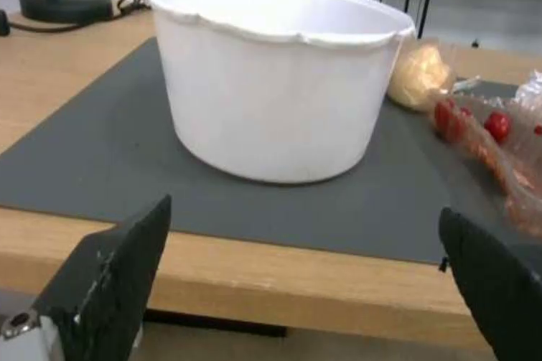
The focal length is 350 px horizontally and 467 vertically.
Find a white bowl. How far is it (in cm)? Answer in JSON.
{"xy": [278, 67], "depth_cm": 22.5}
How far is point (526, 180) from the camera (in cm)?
30.6
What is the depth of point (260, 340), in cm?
118.0
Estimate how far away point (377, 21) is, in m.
0.34
